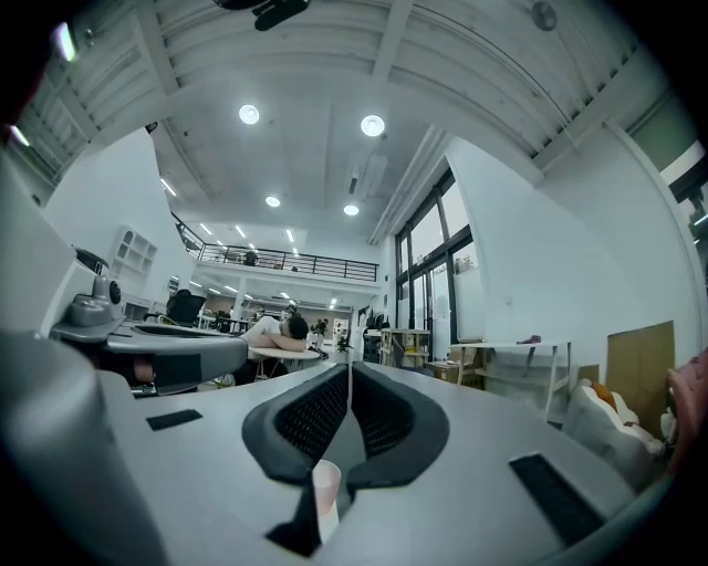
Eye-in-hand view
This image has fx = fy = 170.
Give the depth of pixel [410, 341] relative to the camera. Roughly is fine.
2.1 metres
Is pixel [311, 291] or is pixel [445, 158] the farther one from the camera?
pixel [311, 291]
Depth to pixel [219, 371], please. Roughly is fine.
0.1 metres
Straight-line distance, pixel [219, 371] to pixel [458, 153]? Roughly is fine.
4.0 metres
